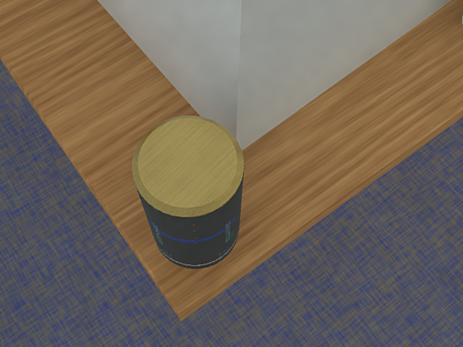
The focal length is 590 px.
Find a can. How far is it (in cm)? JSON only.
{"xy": [191, 189], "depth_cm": 33.4}
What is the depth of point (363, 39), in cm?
47.1
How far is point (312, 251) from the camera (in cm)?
112.6
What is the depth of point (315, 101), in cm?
50.1
